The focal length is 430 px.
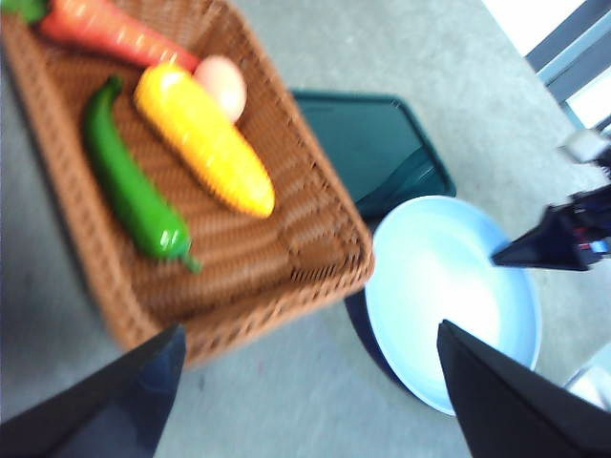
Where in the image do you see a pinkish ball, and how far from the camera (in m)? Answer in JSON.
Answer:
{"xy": [221, 86], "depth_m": 0.361}

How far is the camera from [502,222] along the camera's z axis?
1.921 feet

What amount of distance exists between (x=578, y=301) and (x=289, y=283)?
45.2 cm

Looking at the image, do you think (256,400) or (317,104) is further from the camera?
(317,104)

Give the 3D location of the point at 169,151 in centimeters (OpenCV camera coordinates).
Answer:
(-11.6, -6.3, 35.2)

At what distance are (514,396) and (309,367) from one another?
0.266 m

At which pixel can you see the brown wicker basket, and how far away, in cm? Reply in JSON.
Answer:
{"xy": [321, 272], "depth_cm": 34.0}

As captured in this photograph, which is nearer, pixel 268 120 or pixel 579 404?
pixel 579 404

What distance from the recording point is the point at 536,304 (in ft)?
1.492

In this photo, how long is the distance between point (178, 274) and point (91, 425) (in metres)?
0.234

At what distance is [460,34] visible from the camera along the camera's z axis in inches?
33.09

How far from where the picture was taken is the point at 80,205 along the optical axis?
24.0 cm

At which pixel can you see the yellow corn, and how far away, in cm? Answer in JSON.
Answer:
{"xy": [206, 138], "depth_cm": 31.8}

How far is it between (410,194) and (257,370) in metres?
0.283

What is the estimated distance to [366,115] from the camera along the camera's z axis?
53.6 centimetres

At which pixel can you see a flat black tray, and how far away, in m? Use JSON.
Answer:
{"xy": [377, 142], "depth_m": 0.522}

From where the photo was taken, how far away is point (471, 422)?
101mm

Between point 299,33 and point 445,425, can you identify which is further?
point 299,33

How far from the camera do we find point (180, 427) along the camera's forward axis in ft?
0.886

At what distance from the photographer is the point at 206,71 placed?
1.198 feet

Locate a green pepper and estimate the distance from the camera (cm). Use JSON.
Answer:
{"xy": [135, 181], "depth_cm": 28.5}

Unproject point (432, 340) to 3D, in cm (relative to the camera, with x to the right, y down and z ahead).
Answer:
(11.4, 10.5, 41.1)
